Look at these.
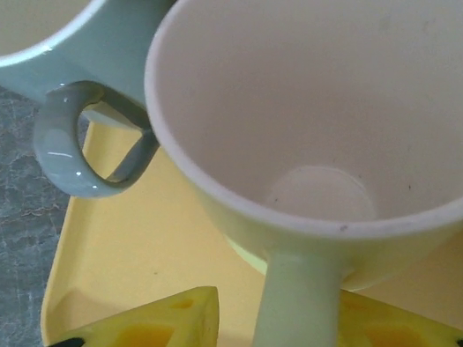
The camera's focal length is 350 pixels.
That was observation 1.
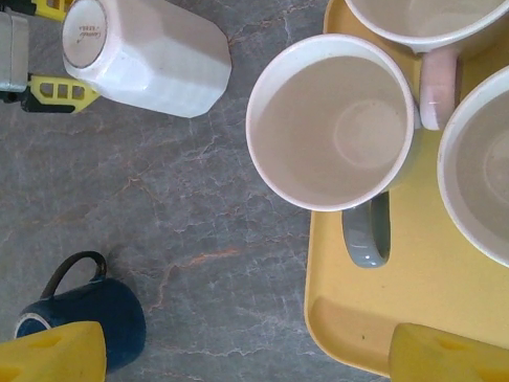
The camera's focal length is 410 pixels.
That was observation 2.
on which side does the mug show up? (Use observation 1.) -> right
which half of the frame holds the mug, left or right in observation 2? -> left
